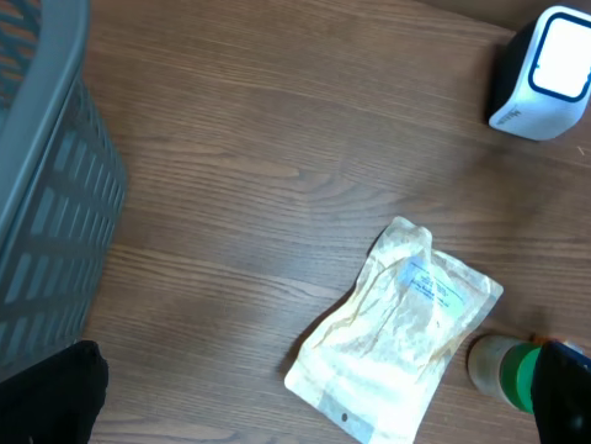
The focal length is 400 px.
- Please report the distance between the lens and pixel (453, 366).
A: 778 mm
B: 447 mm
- B
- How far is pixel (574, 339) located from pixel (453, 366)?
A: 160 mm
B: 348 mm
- A
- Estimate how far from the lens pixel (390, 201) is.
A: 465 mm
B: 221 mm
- A
